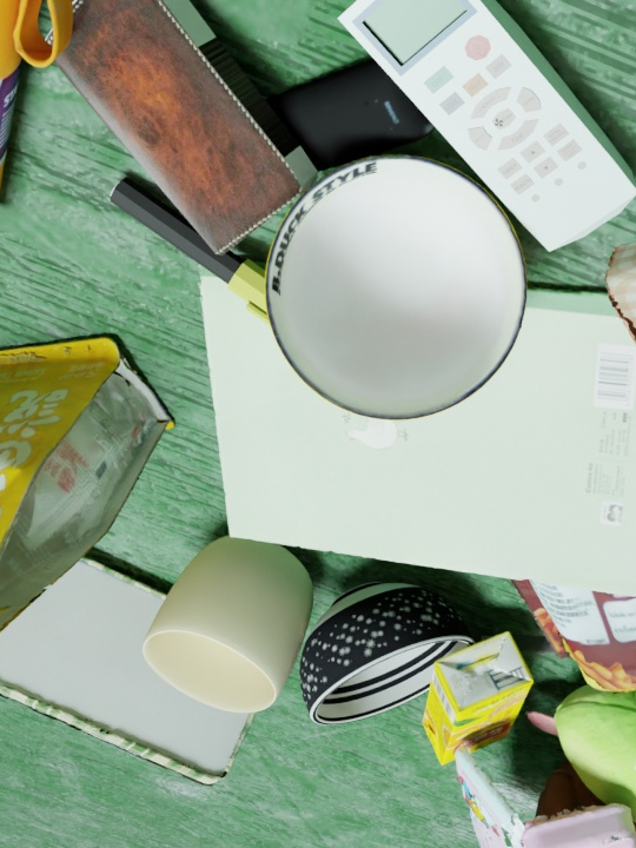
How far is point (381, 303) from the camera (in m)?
0.475
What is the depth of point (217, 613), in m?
0.699
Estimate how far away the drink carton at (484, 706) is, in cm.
76.4
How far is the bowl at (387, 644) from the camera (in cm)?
73.9
